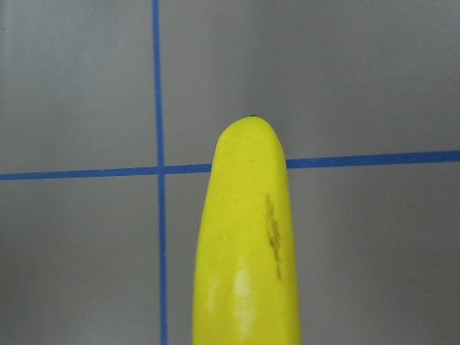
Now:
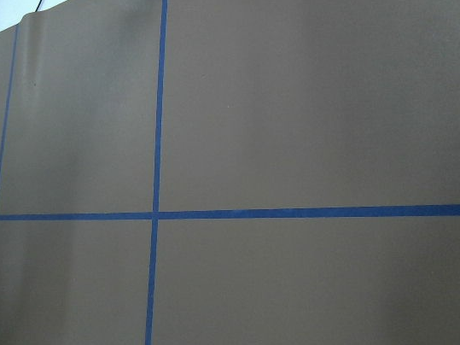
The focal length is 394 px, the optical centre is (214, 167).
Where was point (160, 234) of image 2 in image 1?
[167, 189]
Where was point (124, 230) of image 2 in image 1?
[125, 187]
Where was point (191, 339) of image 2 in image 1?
hidden
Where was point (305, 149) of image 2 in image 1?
[327, 94]
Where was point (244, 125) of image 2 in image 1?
[257, 69]
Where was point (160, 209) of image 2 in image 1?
[165, 164]
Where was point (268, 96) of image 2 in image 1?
[283, 36]
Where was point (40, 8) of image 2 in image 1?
out of view
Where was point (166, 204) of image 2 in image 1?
[171, 158]
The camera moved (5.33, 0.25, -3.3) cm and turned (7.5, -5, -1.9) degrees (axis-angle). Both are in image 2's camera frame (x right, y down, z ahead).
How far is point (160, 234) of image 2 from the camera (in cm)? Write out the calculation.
Same point in image 1: (167, 189)
Lens distortion: small
With the camera's turn undone = (167, 189) rotated by (-7.5, 5, 1.9) degrees = (200, 240)
Parallax in x = 200 - 160 = 40 px
Pixels from centre = 200 - 214 = -14 px
Depth = (focal length * move right - pixels from centre * move ahead) / parallax = (394 * 5.33 - (-14) * (-3.3)) / 40 = (2100.02 - 46.2) / 40 = 2053.82 / 40 = 51.3 cm
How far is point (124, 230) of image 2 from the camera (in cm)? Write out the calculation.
Same point in image 1: (125, 187)
Lens distortion: small
With the camera's turn undone = (125, 187) rotated by (-7.5, 5, 1.9) degrees = (158, 236)
Parallax in x = 158 - 124 = 34 px
Pixels from centre = 158 - 214 = -56 px
Depth = (focal length * move right - pixels from centre * move ahead) / parallax = (394 * 5.33 - (-56) * (-3.3)) / 34 = (2100.02 - 184.8) / 34 = 1915.22 / 34 = 56.3 cm
